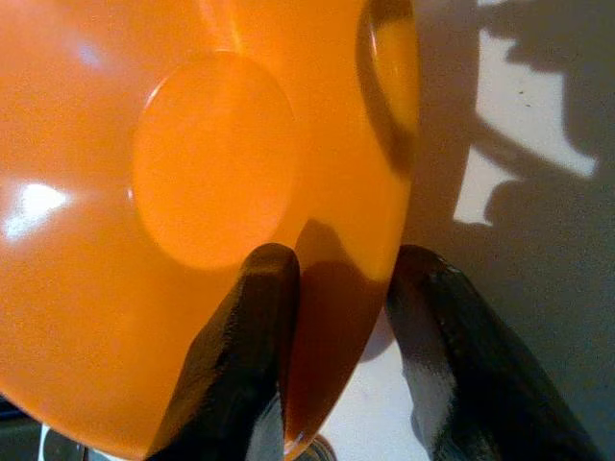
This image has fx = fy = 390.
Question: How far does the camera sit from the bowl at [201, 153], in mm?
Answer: I'd say 152 mm.

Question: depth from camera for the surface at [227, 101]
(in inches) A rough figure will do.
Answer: Looks like 6 in.

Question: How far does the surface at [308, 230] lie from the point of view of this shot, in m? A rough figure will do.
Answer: Roughly 0.11 m.

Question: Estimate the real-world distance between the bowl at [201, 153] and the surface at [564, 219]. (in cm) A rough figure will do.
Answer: I'd say 12 cm.

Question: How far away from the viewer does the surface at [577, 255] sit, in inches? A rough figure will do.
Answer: I'd say 4 in.

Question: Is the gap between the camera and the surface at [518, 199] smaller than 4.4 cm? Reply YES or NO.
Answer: NO.

